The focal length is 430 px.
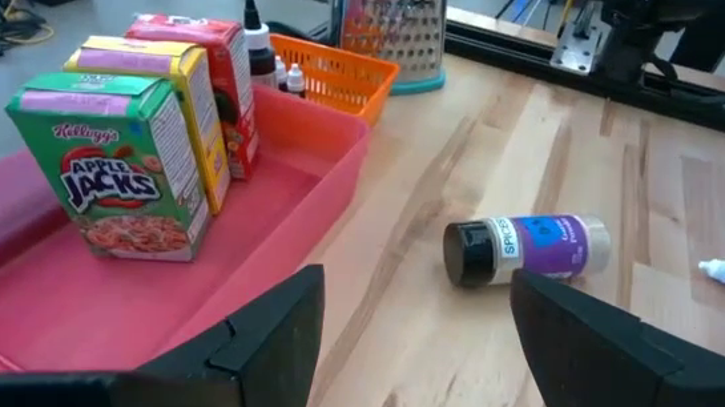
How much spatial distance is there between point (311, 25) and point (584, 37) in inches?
92.68

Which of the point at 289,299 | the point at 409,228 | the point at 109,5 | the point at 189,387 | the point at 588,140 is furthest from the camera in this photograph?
the point at 109,5

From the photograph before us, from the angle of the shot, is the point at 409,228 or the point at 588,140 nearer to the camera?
the point at 409,228

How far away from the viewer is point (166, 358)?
0.207 feet

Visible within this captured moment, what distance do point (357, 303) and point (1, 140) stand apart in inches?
80.55

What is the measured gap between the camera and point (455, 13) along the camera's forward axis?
2.280 ft

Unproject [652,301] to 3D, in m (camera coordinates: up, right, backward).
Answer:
(-0.073, 0.217, -0.310)

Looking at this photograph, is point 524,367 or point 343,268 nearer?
point 524,367

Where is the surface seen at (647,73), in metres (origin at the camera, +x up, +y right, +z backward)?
(0.173, 0.378, -0.554)

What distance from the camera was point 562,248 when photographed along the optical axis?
289 millimetres

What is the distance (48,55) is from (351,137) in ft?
8.343

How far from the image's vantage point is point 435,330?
0.933ft

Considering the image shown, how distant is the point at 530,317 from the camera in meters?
0.094

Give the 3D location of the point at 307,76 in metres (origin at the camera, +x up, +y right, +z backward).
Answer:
(0.139, -0.059, -0.476)

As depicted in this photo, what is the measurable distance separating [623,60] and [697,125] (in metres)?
0.120

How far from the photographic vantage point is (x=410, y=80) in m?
0.510

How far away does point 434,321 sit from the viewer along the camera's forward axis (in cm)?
28.9

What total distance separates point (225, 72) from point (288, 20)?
267.7 cm

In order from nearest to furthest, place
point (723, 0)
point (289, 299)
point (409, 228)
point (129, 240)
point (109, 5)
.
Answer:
point (289, 299) → point (129, 240) → point (409, 228) → point (723, 0) → point (109, 5)

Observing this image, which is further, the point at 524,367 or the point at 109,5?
the point at 109,5

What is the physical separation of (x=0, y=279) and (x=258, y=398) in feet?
1.052

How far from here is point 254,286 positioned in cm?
25.5

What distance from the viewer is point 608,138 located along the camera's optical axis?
0.468m
